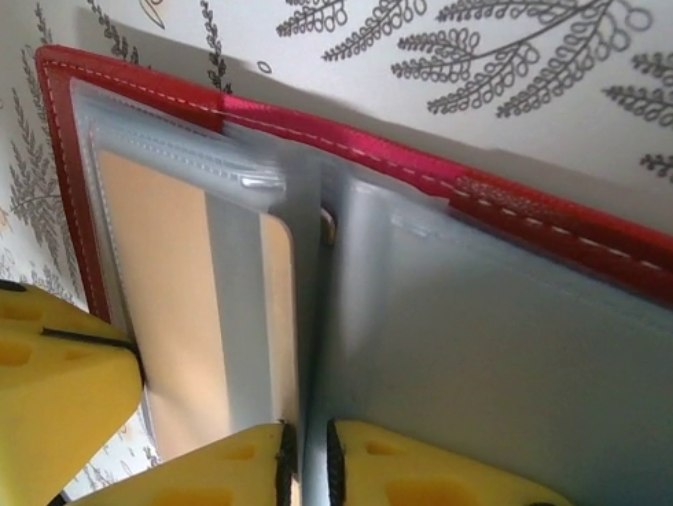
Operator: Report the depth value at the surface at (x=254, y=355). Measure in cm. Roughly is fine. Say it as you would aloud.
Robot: nine centimetres
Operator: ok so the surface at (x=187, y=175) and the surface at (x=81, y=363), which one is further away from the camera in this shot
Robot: the surface at (x=81, y=363)
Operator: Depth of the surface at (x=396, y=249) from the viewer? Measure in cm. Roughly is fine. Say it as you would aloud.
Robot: seven centimetres
